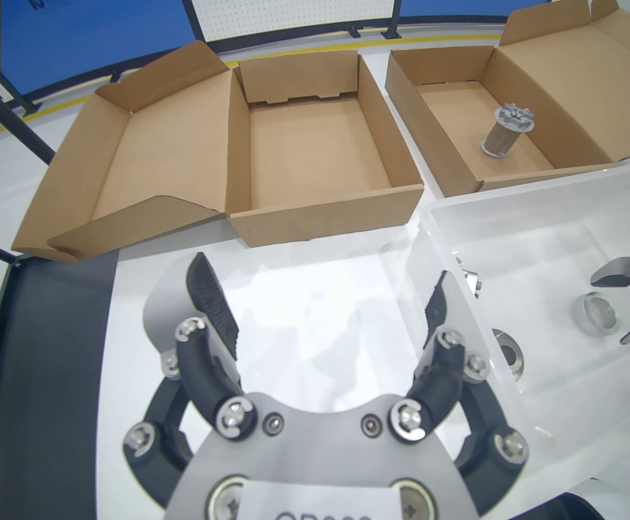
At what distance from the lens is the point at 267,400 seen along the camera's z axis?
0.066 metres

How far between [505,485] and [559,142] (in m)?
0.466

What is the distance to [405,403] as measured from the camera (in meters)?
0.060

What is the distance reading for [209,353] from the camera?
0.079 m

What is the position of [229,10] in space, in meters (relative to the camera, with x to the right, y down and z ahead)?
(-0.193, -0.616, 0.532)

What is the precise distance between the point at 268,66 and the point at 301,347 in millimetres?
428

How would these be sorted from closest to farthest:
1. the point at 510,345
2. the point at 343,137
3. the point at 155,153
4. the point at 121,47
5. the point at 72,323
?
the point at 510,345, the point at 72,323, the point at 155,153, the point at 343,137, the point at 121,47

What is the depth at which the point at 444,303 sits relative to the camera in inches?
3.87

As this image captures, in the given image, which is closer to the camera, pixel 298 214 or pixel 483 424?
pixel 483 424

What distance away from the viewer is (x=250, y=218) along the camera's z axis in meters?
0.246

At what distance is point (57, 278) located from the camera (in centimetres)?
29.9

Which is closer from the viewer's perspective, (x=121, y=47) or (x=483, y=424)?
(x=483, y=424)

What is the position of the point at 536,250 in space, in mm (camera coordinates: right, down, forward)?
(281, -13, 275)

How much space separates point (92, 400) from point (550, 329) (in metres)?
0.496

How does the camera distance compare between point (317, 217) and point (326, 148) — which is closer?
point (317, 217)

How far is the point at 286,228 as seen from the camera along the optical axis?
273 millimetres

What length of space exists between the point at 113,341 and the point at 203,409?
275 millimetres

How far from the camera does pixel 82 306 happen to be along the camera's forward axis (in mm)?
279

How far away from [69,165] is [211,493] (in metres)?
0.429

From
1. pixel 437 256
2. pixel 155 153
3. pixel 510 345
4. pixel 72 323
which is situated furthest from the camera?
pixel 155 153

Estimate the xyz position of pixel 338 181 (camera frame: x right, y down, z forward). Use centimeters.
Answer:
(4.3, -11.3, 33.3)

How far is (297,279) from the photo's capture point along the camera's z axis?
278 mm

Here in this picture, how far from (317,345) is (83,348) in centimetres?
27.0
